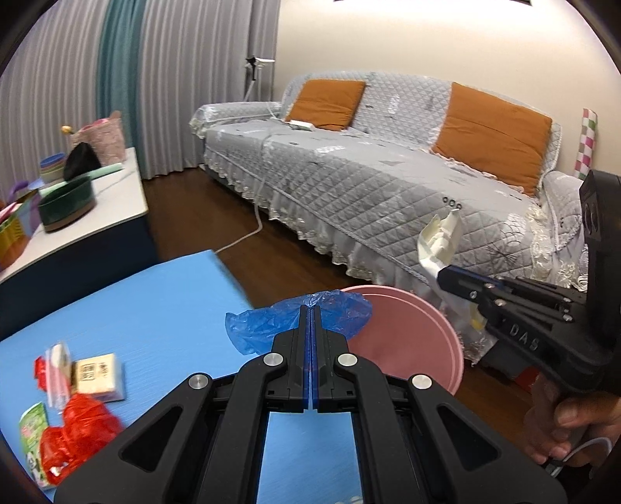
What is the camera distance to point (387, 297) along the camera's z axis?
40.4cm

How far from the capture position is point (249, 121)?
1562mm

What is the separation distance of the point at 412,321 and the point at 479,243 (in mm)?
231

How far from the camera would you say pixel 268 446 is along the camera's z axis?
0.529 ft

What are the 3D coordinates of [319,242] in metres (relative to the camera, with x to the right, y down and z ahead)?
(0.029, -0.034, 0.838)

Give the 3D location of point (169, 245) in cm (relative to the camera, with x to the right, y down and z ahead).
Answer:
(-64.6, -3.2, 95.1)

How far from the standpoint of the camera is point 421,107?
96.7 cm

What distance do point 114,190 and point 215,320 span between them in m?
0.41

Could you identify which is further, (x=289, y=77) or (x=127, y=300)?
(x=289, y=77)

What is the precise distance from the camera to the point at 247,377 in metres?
0.07

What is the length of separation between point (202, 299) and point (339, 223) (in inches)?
20.27

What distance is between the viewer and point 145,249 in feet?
1.09

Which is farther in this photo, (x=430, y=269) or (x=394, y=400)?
(x=430, y=269)

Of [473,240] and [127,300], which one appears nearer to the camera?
[127,300]

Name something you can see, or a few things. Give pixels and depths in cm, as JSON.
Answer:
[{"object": "basin", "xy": [403, 340], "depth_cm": 41.4}]

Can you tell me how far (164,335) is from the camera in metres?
0.24

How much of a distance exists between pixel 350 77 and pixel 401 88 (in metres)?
0.39

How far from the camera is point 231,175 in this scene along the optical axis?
122.6 centimetres
